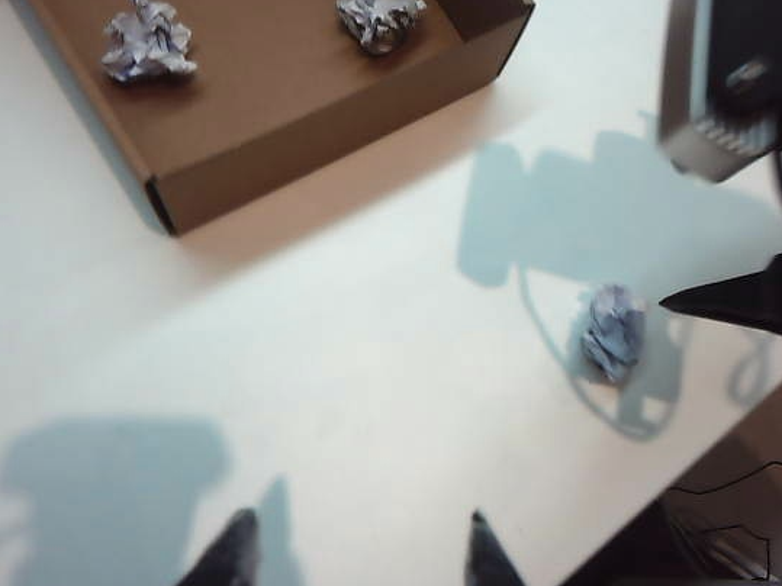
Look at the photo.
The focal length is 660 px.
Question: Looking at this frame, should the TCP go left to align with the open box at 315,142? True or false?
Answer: true

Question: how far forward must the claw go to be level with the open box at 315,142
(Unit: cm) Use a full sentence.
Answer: Looking down the gripper's axis, the fingertips are behind the open box at 315,142 by 24.5 cm.

